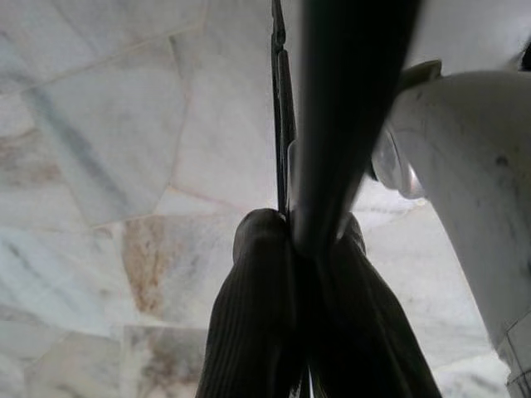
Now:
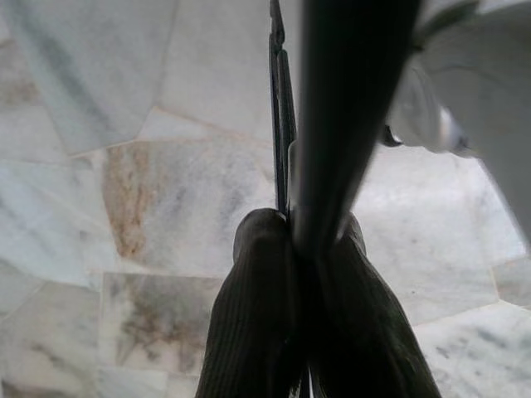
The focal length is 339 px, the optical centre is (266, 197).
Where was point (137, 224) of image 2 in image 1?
[154, 284]
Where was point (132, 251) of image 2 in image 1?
[150, 307]
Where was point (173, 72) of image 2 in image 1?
[186, 159]
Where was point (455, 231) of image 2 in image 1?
[449, 293]
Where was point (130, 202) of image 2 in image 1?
[148, 266]
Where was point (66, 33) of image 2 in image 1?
[86, 124]
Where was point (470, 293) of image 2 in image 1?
[464, 344]
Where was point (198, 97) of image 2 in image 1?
[209, 180]
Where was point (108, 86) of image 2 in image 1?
[125, 169]
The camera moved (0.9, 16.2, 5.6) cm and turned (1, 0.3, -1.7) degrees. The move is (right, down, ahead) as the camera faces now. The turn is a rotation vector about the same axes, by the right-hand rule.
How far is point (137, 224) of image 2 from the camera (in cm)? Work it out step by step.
Match in image 1: (154, 284)
Lens distortion: small
Without the rotation = (154, 284) rotated by (-1, -0.3, 1.7) degrees = (149, 287)
Disparity in y = 287 - 224 = 63 px
Pixels from centre = 287 - 197 = 90 px
Depth = (focal length * move down - pixels from centre * move ahead) / disparity = (339 * 16.2 - 90 * 5.6) / 63 = (5491.8 - 504) / 63 = 4987.8 / 63 = 79.2 cm
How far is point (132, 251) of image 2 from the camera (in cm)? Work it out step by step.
Match in image 1: (150, 307)
Lens distortion: small
Without the rotation = (150, 307) rotated by (-1, -0.3, 1.7) degrees = (144, 310)
Disparity in y = 310 - 251 = 59 px
Pixels from centre = 310 - 197 = 113 px
Depth = (focal length * move down - pixels from centre * move ahead) / disparity = (339 * 16.2 - 113 * 5.6) / 59 = (5491.8 - 632.8) / 59 = 4859 / 59 = 82.4 cm
